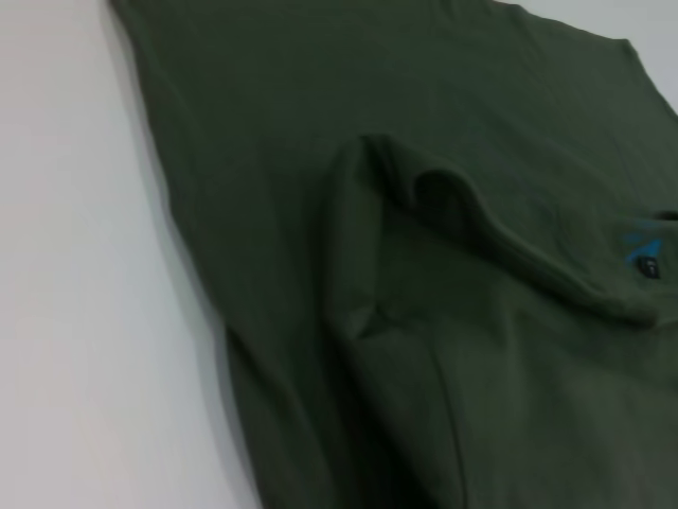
In the actual world, point column 636, row 65 is how far from point column 523, row 290? -> 37.6 cm
In this picture, how far from the camera is the label? -> 38.9 cm
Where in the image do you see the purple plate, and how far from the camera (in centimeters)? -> The camera can't see the purple plate from here.
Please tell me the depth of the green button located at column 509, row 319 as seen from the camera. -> I can't answer that: there isn't a green button in the photo.
What is the direct line distance between the shirt located at column 425, row 266 and point column 75, row 180? -> 14.7 cm
